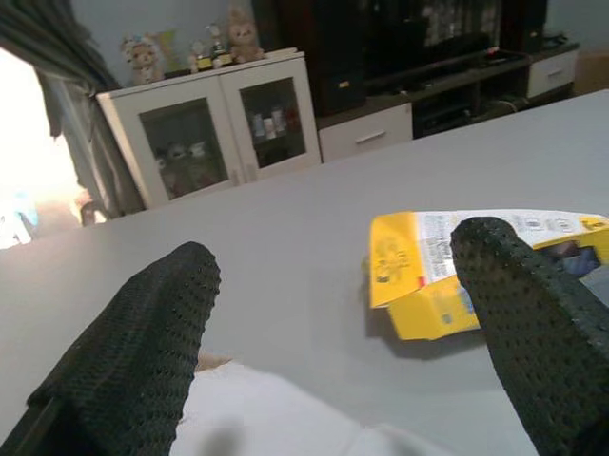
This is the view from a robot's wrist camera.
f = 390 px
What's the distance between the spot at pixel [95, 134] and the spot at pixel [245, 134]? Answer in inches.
Straight line: 19.1 in.
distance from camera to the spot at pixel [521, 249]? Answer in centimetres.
About 7.9 cm from the camera.
